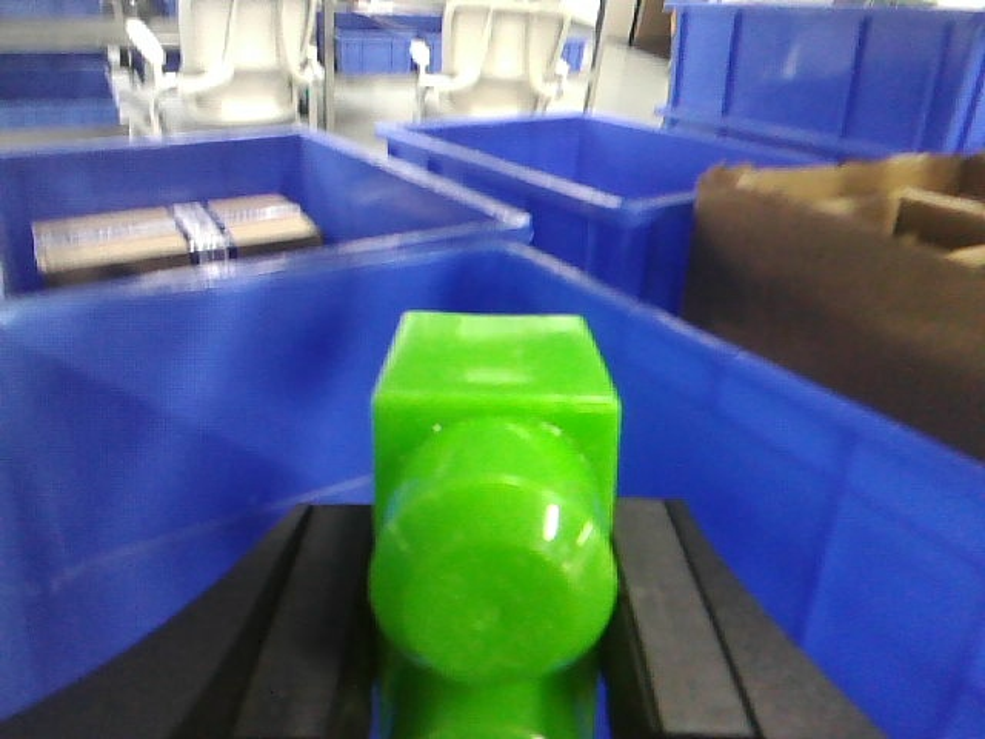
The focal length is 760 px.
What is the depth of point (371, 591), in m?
0.089
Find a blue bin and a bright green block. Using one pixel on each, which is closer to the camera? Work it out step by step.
Blue bin: pixel (601, 216), depth ~ 62.7 cm
Bright green block: pixel (497, 407), depth ~ 9.5 cm
Compare the depths: 9.5 < 62.7
Answer: bright green block
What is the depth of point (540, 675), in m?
0.087
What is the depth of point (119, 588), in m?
0.450
